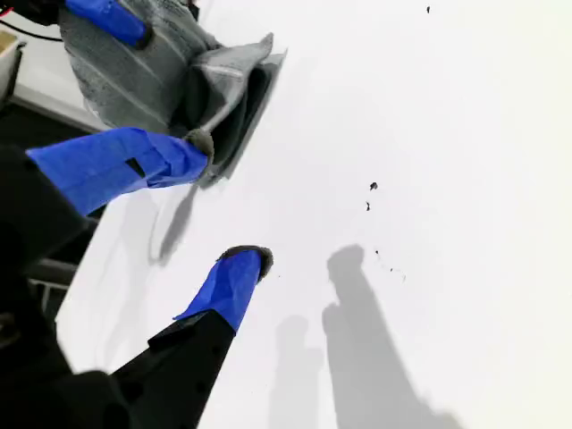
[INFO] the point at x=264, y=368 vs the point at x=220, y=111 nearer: point at x=264, y=368
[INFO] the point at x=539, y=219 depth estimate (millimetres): 101
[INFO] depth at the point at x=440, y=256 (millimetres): 120
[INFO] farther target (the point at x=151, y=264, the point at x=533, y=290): point at x=151, y=264
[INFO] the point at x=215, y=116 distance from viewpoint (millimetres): 261
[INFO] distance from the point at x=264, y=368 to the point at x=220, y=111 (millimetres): 161
